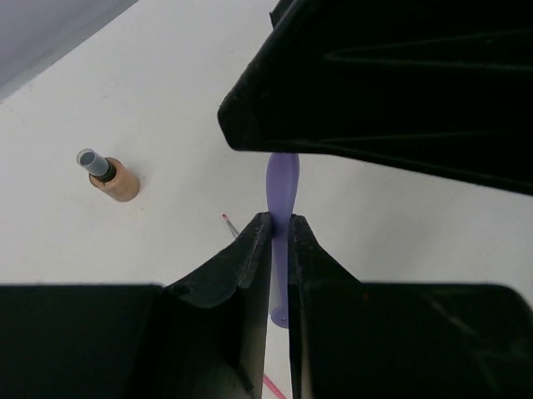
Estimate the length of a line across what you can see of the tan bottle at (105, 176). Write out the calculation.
True size: about 3.6 cm
Edges: (98, 188), (117, 159)
Size in the image = sqrt((117 - 98)^2 + (188 - 159)^2) = 35 px
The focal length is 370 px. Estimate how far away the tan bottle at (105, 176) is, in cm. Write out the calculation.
Depth = focal length * true size / size in the image = 370 * 3.6 / 35 = 38.1 cm
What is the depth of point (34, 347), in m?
0.030
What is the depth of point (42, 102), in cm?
46.8
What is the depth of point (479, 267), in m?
0.425
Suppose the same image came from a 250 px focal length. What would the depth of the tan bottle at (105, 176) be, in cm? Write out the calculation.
Depth = focal length * true size / size in the image = 250 * 3.6 / 35 = 25.7 cm
